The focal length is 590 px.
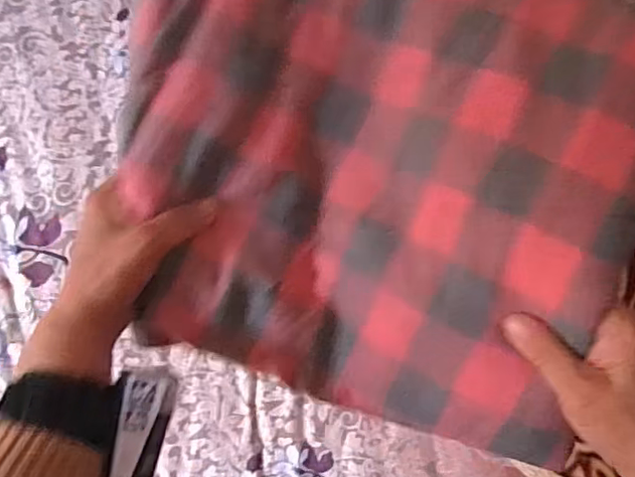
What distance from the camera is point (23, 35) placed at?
862mm

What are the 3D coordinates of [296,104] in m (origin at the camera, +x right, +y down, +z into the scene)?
(-0.014, -0.095, 0.418)

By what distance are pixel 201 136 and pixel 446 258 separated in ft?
0.592

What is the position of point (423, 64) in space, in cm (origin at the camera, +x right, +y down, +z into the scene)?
(7.2, -11.6, 39.4)

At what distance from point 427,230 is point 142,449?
0.218 meters

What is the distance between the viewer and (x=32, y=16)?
0.863 metres

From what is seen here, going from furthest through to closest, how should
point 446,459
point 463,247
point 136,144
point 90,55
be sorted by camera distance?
point 90,55, point 446,459, point 136,144, point 463,247

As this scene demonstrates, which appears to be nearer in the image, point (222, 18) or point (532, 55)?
point (532, 55)

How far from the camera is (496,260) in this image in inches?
13.32

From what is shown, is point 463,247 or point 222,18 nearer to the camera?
point 463,247

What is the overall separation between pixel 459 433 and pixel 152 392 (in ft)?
0.642

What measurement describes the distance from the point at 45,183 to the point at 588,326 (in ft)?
2.355

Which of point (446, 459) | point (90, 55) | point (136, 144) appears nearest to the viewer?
point (136, 144)

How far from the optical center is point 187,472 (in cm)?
69.9

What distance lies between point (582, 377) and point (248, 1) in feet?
1.066

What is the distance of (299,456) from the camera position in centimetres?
68.4

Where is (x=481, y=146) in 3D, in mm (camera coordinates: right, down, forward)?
(101, -56, 357)

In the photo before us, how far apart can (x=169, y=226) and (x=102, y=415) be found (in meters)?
0.125

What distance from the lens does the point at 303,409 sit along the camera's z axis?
69.0 cm

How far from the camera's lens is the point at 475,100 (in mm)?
369

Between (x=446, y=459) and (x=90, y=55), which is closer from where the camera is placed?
(x=446, y=459)

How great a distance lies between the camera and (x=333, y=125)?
42.2cm

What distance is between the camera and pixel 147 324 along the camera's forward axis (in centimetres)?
41.5
